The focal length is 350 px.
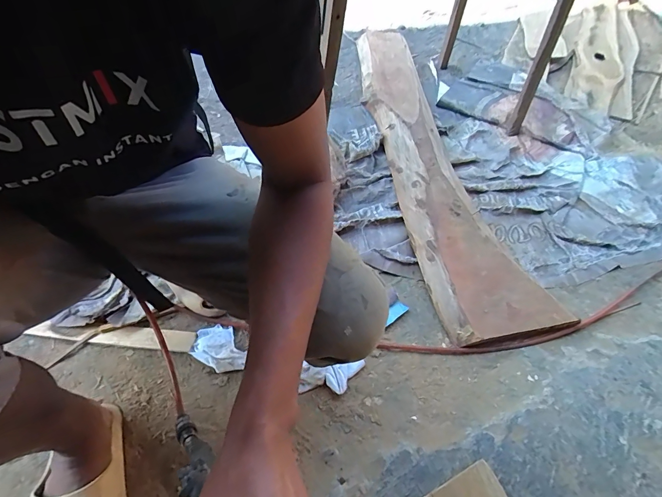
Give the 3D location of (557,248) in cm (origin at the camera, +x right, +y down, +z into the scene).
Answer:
(53.2, 0.1, 82.4)

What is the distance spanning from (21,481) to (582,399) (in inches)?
33.72

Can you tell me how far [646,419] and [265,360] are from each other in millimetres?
612

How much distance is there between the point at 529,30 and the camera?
1.30 metres

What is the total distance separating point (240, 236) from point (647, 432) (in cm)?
65.3

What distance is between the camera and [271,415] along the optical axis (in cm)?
28.0

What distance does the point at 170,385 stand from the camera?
1.991ft

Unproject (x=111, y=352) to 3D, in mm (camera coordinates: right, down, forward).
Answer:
(-403, 191, 642)

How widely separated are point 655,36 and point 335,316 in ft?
5.89

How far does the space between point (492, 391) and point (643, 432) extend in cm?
20.7

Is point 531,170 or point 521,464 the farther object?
point 531,170

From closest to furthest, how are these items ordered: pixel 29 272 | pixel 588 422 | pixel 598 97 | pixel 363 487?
pixel 29 272 < pixel 363 487 < pixel 588 422 < pixel 598 97

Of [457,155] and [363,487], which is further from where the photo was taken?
[457,155]

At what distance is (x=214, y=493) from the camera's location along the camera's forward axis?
25.4 cm

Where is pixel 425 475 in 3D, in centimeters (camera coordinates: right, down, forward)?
(13.0, 31.3, 48.3)

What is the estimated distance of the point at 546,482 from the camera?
0.48m

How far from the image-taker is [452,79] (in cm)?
118.6

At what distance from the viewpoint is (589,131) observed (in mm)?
1127

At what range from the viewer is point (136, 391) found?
602mm

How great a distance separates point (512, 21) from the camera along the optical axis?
1.42m

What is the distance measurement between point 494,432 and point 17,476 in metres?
0.71

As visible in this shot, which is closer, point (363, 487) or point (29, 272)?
point (29, 272)

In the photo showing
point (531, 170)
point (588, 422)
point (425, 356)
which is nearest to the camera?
point (588, 422)
